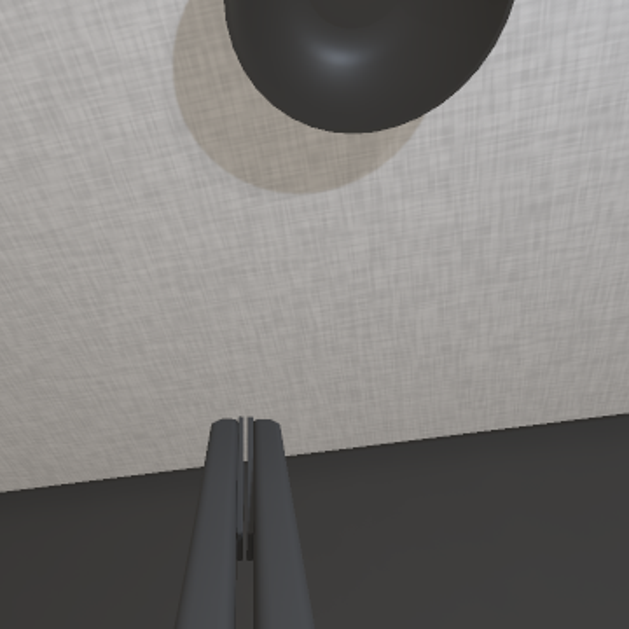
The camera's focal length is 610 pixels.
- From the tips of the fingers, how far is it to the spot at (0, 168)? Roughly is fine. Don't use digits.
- forty-two centimetres
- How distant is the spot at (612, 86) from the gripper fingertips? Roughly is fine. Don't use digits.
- forty-four centimetres
